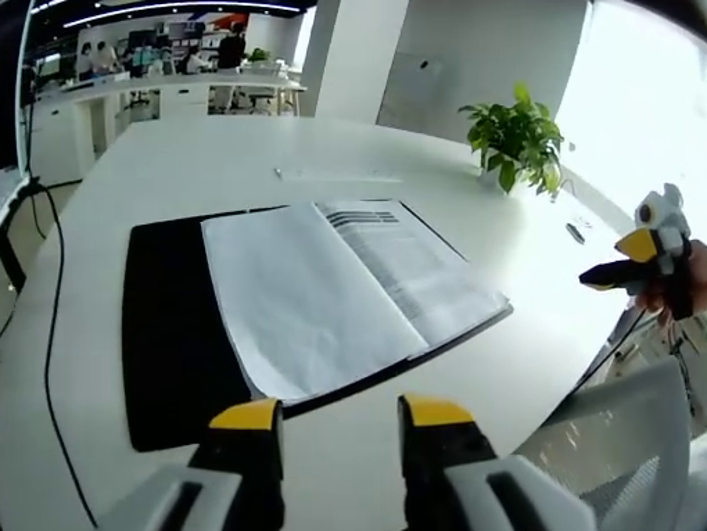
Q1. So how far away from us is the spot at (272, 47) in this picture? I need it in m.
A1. Approx. 5.015 m.

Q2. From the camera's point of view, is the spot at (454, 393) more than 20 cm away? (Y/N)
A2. Y.

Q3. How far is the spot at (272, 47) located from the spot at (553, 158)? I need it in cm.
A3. Approx. 667.9 cm.

